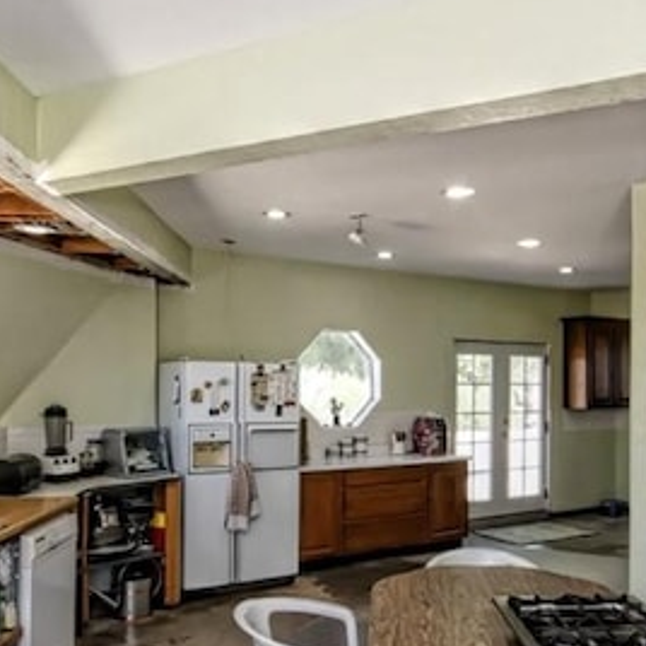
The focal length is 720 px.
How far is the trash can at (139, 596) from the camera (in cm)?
453.1
